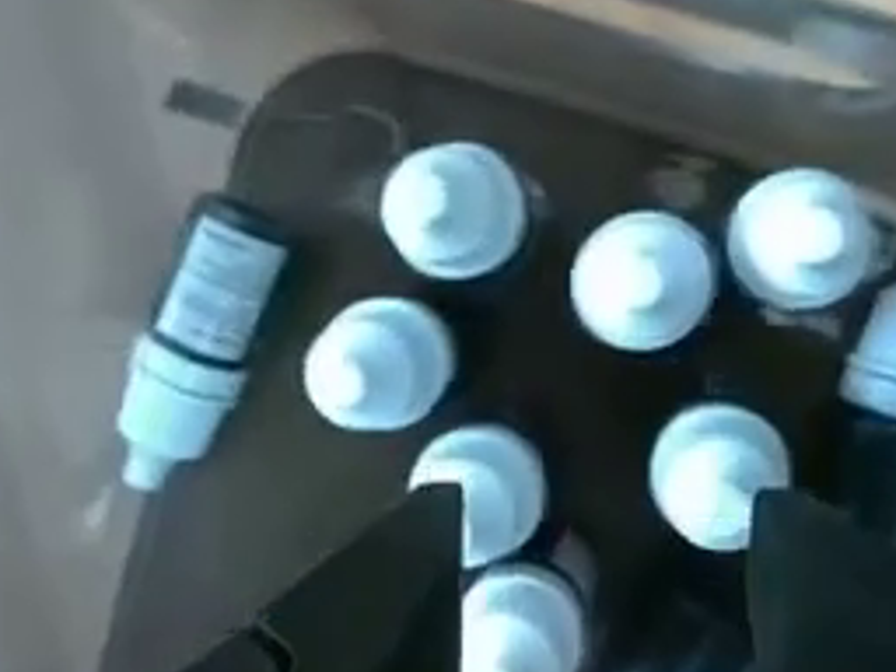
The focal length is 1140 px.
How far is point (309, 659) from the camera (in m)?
0.070
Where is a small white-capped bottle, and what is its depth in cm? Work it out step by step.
Pixel: (379, 358)
Endpoints: (306, 364), (453, 364)
Apparent size = 453 − 306 = 147 px
Real size ≈ 1.9 cm
Distance from the camera = focal length × real size / apparent size = 1140 × 1.9 / 147 = 14.7 cm
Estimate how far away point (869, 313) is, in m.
0.148
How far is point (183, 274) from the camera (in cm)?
16.6
